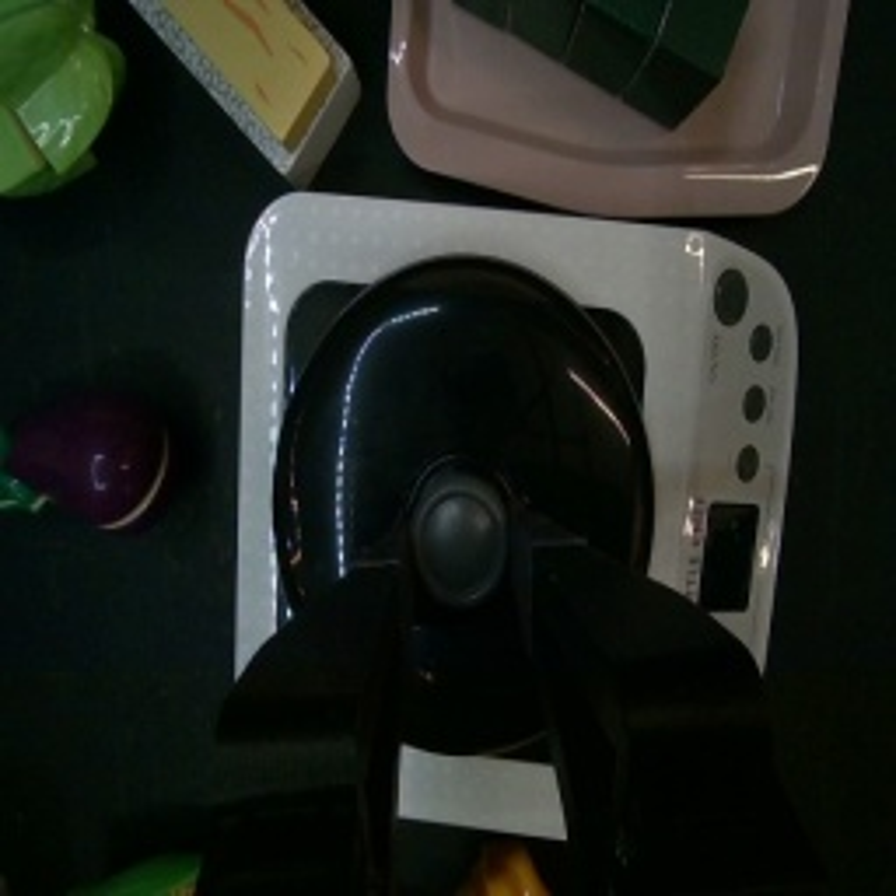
Input: Width of the purple eggplant at pixel (89, 456) please. A rough figure will do.
Output: About 0.04 m.
Input: Tell me the distance from the viewpoint to the purple eggplant at pixel (89, 456). A rough figure will do.
Output: About 0.17 m.
Input: How far from the camera would you say the white stove at pixel (316, 264) is? A rough figure will do.
Output: About 0.17 m.
Input: I want to know how far the pink tray at pixel (596, 159) is from the camera. A rough figure will do.
Output: About 0.19 m.
